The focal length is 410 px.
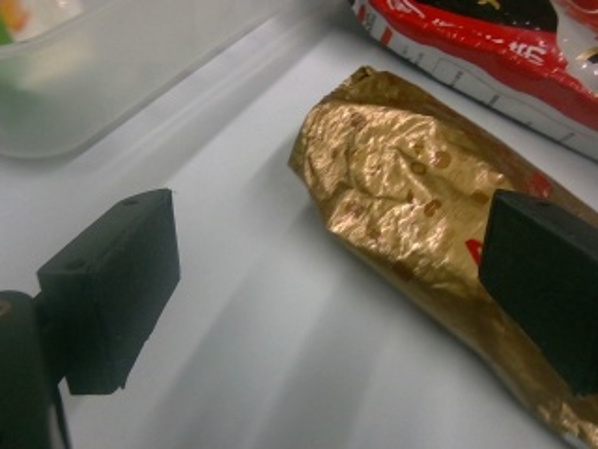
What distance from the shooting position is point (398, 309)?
5.46 inches

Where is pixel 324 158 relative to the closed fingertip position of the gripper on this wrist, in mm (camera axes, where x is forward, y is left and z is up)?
(22, 3, 29)

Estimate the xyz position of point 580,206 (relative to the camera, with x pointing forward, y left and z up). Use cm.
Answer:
(14.7, -10.3, 0.7)

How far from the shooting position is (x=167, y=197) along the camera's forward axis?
9.5cm

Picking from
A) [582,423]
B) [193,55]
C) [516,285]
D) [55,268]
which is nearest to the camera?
[55,268]

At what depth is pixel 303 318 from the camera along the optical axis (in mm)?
130

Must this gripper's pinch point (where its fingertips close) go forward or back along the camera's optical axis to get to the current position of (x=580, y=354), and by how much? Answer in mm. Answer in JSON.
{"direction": "back", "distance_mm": 39}

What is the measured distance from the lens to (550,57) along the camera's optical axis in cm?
19.7

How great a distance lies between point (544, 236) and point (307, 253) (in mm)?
79

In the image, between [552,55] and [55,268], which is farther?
[552,55]

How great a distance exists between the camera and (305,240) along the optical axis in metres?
0.147

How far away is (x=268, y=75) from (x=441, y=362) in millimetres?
145

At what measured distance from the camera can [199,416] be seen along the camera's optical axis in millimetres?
109

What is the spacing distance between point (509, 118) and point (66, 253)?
0.218m

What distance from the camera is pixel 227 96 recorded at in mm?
180

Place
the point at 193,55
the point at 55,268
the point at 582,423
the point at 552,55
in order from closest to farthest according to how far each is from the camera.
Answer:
the point at 55,268 < the point at 582,423 < the point at 193,55 < the point at 552,55

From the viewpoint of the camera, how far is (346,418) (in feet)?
0.380

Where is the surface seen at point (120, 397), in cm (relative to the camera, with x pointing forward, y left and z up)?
(10.7, 4.8, -4.6)

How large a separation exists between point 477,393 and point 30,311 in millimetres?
125

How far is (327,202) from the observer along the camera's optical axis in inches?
5.22

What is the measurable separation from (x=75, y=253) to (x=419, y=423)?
104 millimetres

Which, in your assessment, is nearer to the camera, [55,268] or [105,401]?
[55,268]

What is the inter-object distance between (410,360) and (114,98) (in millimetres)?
135

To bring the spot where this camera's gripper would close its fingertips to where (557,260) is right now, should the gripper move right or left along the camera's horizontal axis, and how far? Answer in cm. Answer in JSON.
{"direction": "right", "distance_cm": 3.9}

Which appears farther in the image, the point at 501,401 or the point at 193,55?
the point at 193,55

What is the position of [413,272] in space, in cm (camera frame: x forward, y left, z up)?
(12.7, -3.6, -1.5)

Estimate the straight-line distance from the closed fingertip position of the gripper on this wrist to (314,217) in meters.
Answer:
0.042
